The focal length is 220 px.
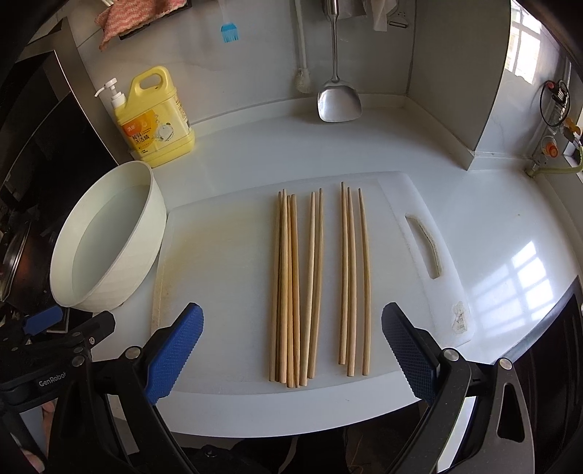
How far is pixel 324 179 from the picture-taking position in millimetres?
323

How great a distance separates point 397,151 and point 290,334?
0.37m

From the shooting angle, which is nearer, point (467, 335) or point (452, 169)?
point (467, 335)

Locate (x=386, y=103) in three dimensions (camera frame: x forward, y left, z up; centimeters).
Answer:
(45.2, -24.0, 37.3)

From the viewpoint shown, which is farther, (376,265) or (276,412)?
(376,265)

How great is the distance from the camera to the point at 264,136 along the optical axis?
420 mm

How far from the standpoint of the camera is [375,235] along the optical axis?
26.6cm

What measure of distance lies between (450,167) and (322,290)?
1.180 feet

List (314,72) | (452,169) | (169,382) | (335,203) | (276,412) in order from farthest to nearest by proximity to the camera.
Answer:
(314,72), (452,169), (335,203), (276,412), (169,382)

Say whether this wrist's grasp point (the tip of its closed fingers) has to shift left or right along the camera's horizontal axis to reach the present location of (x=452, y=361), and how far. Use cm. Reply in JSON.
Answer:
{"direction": "right", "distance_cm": 5.7}

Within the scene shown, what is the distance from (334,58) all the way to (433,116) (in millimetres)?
261

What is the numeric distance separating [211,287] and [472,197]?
0.45 meters

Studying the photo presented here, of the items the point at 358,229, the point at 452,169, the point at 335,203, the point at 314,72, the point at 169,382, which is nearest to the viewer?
the point at 169,382

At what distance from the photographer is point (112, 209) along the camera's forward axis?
344 mm

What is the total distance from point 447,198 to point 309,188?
0.23m

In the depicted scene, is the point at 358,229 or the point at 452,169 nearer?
the point at 358,229

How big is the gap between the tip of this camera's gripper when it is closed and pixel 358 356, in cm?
11.8

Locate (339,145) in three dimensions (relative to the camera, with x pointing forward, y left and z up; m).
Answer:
(0.379, -0.087, 0.192)

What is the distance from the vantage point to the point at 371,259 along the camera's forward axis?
252 millimetres

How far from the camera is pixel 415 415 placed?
0.16m

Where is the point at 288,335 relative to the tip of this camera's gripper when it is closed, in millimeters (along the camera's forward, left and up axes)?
(83, 6, -50)

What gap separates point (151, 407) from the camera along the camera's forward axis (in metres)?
0.04

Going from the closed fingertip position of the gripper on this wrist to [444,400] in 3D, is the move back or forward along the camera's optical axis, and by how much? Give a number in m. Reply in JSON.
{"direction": "back", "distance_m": 0.085}

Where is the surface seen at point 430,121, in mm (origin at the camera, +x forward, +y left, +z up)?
(387, -321, 296)

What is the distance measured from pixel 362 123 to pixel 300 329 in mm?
433

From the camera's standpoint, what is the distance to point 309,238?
271 mm

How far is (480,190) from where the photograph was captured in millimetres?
306
